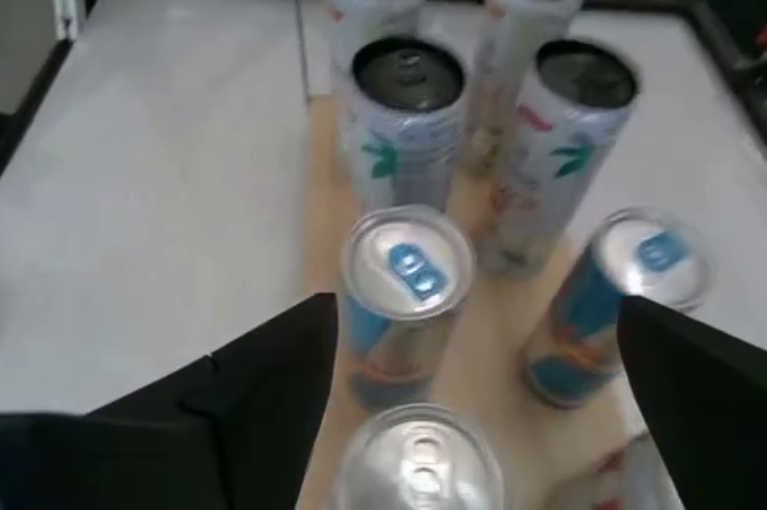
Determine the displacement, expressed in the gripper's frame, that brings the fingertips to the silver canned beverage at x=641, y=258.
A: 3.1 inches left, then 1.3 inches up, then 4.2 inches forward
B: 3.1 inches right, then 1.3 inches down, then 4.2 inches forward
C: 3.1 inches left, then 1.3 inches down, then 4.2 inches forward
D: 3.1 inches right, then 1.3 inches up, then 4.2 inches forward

B: 3.1 inches right, then 1.3 inches down, then 4.2 inches forward

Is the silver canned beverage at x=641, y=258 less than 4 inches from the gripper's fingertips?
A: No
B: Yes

A: No

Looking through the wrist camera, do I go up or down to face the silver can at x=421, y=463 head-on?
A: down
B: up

A: down

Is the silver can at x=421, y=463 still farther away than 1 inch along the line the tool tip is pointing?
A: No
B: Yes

B: Yes

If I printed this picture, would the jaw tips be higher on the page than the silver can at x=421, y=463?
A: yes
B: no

A: yes

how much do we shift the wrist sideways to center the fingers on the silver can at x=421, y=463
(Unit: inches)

0.6 inches left

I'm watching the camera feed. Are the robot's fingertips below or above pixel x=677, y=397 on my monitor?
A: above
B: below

A: above

